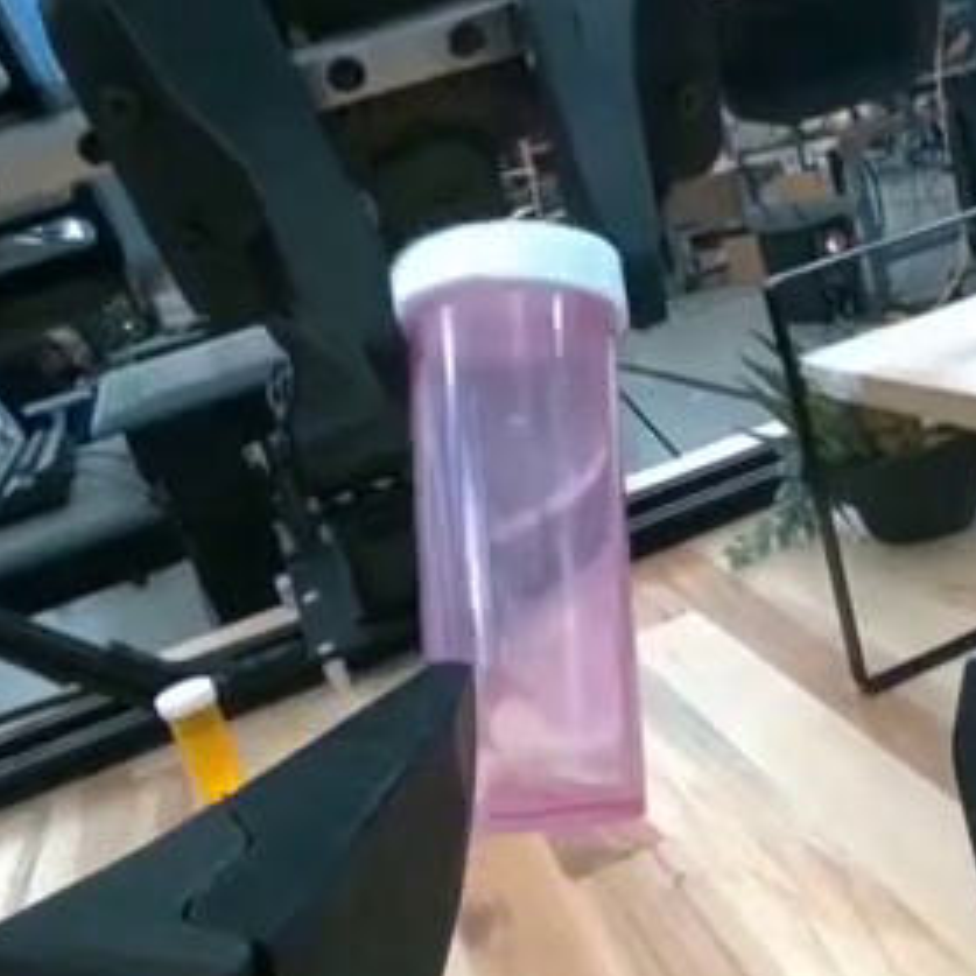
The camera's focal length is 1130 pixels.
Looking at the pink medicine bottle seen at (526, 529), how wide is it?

2.2 cm

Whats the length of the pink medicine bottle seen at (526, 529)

6.3 cm

